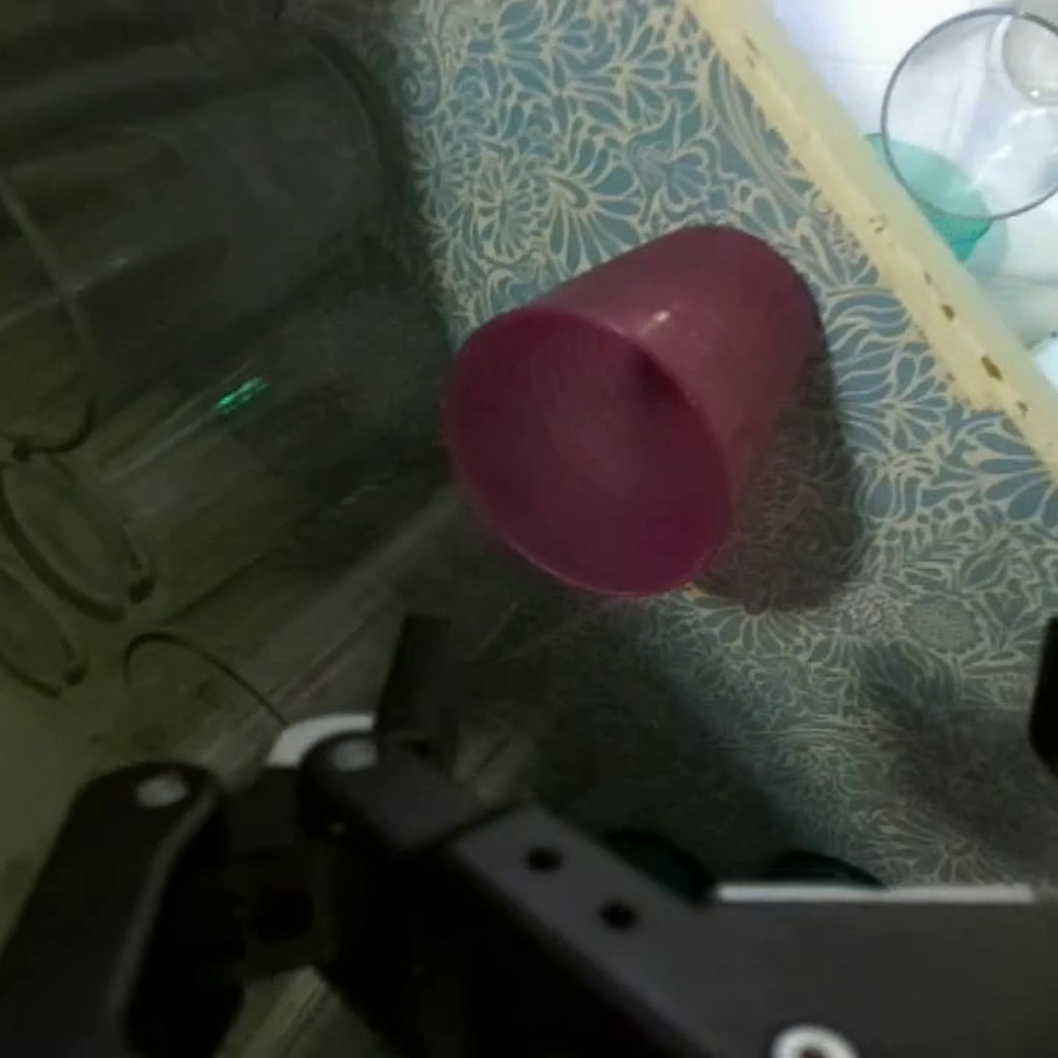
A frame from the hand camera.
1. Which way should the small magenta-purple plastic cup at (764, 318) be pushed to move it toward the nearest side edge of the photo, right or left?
right
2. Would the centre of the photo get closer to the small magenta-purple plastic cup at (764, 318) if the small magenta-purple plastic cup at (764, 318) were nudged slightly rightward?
no
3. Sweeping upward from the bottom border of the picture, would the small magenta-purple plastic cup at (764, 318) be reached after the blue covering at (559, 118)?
no
